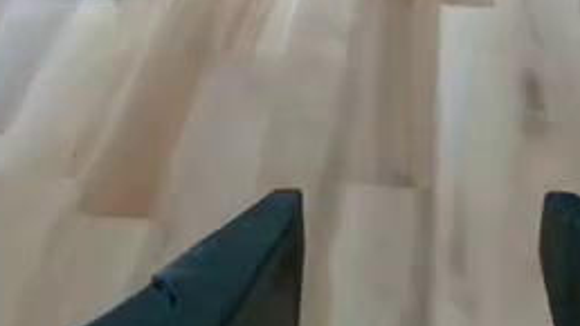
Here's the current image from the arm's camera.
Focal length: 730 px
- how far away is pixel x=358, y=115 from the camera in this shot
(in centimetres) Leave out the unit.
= 38.0
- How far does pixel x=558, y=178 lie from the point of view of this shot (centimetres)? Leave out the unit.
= 34.4
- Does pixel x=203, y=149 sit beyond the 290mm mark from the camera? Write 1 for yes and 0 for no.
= 1
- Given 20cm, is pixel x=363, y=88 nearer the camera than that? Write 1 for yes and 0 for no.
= 0
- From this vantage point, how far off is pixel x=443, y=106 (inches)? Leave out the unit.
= 14.9
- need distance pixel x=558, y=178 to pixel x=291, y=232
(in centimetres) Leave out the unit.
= 28.4
